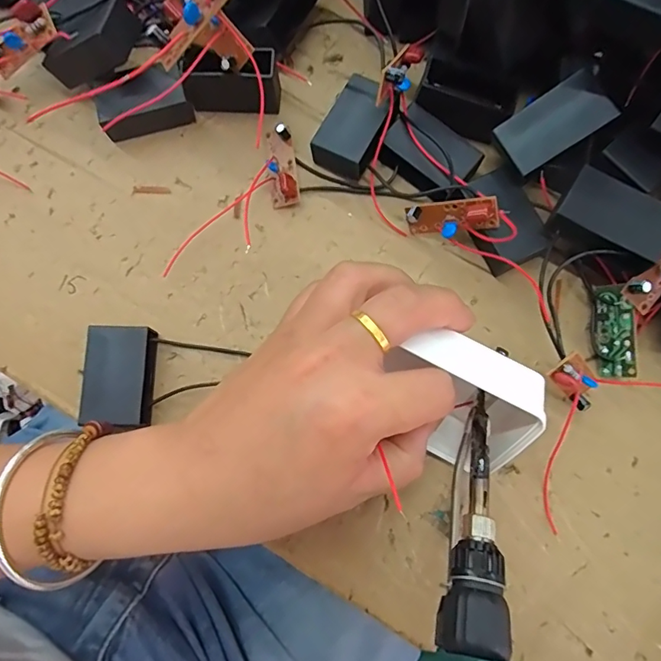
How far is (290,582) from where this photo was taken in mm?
376

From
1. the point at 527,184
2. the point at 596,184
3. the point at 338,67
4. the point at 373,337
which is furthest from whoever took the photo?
the point at 338,67

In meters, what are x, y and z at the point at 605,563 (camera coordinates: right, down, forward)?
(0.127, 0.107, 0.216)

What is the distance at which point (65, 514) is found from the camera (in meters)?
0.167

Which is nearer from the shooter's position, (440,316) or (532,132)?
(440,316)

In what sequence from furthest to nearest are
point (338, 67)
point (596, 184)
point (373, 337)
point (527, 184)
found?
1. point (338, 67)
2. point (527, 184)
3. point (596, 184)
4. point (373, 337)

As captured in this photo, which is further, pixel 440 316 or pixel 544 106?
pixel 544 106

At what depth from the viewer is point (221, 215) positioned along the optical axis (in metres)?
0.245

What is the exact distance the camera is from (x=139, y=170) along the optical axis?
0.844 feet

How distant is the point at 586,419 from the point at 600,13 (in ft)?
0.616

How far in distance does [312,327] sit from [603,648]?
0.638ft

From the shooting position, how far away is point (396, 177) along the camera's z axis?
0.824 ft

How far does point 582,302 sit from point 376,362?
0.136 meters

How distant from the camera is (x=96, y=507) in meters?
0.169

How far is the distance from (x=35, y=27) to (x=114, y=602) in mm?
332

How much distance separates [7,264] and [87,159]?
0.071m

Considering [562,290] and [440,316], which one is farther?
[562,290]

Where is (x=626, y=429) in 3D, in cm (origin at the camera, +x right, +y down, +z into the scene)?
(14.4, 4.8, 22.8)

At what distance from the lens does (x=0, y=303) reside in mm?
243

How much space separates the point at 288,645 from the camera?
1.152ft

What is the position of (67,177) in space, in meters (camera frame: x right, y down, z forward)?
(-0.145, -0.084, 0.257)

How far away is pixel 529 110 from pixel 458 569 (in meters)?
0.205

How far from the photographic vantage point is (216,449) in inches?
6.60
